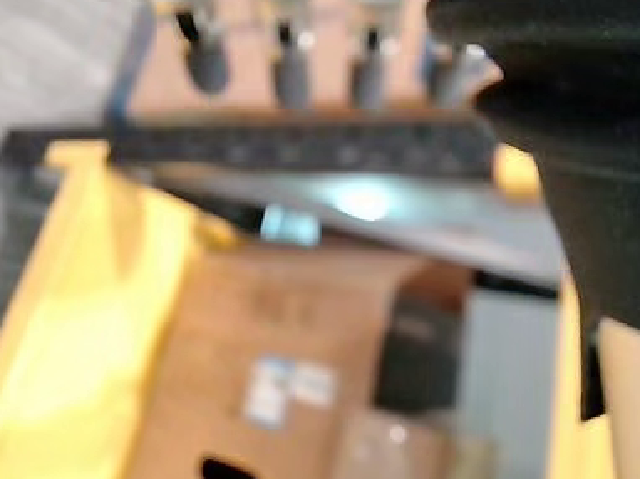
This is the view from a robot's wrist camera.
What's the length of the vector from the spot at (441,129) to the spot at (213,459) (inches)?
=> The straight-line distance between the spot at (441,129) and the spot at (213,459) is 15.1 in.
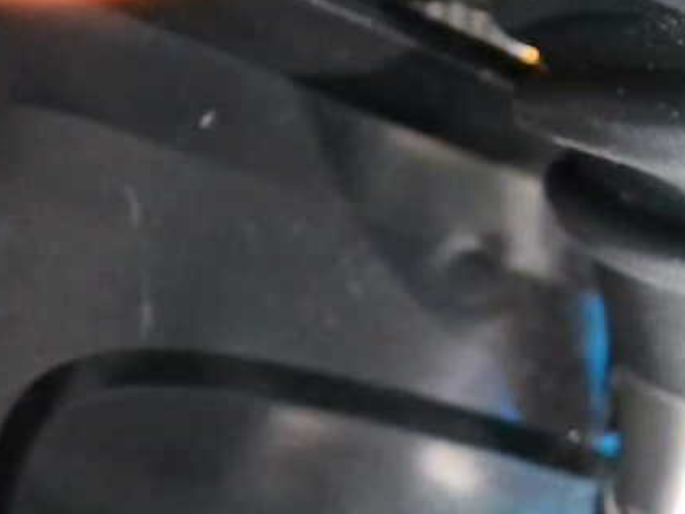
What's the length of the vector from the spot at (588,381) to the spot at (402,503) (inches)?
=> The straight-line distance between the spot at (588,381) and the spot at (402,503) is 2.0 in.
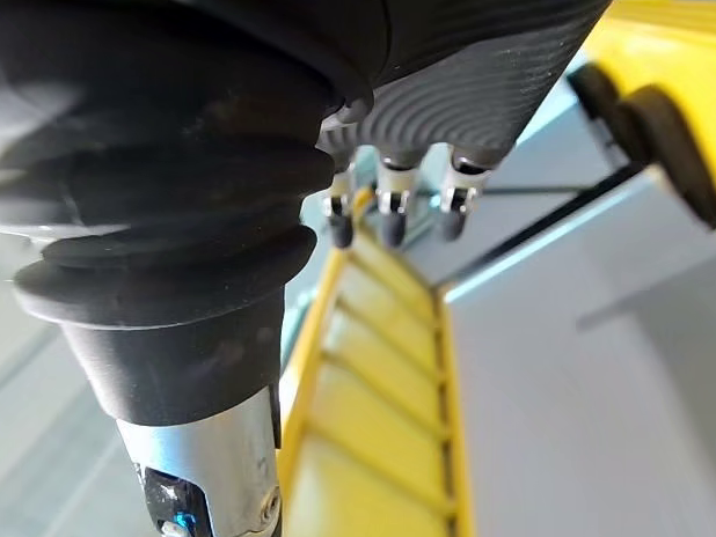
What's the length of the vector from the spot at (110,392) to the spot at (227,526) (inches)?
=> The straight-line distance between the spot at (110,392) and the spot at (227,526) is 1.7 in.
